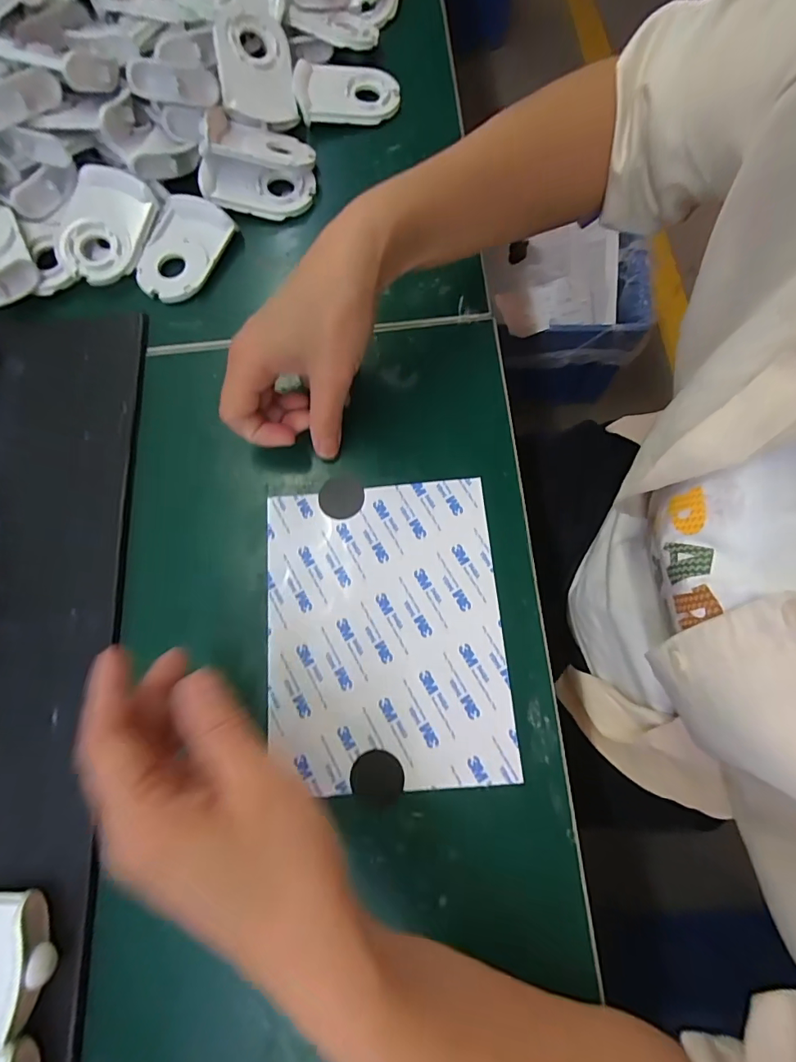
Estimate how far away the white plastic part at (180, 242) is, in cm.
34.6
